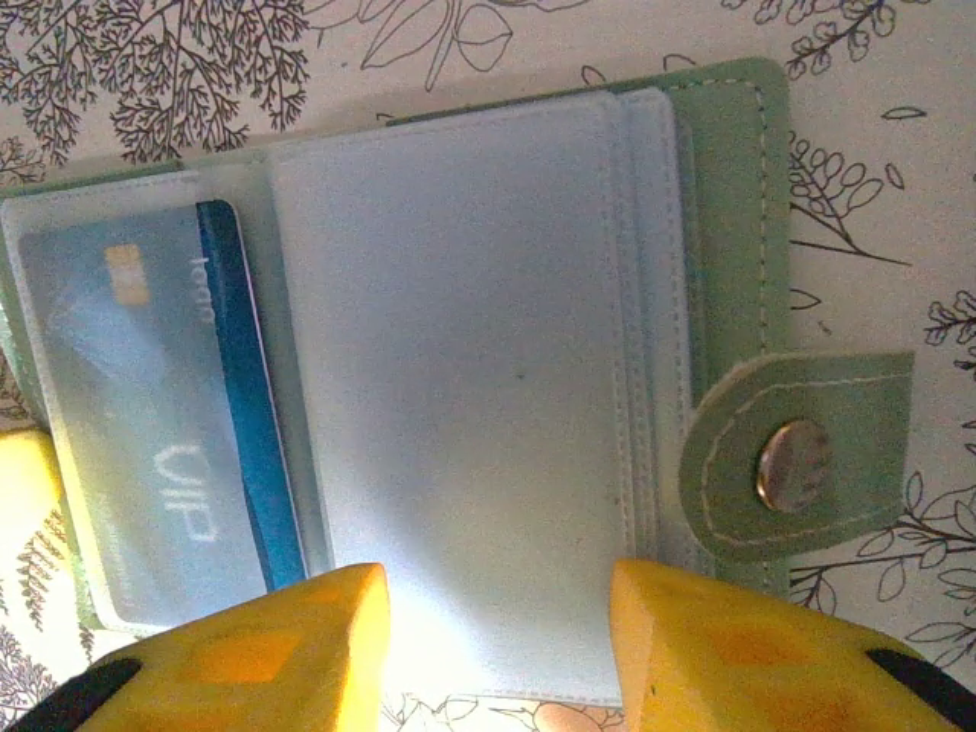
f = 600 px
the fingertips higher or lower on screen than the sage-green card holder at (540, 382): lower
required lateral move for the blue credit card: left
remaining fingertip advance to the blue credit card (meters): 0.04
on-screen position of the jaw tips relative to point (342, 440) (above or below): below
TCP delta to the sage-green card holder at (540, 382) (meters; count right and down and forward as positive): 0.01, -0.03, 0.02
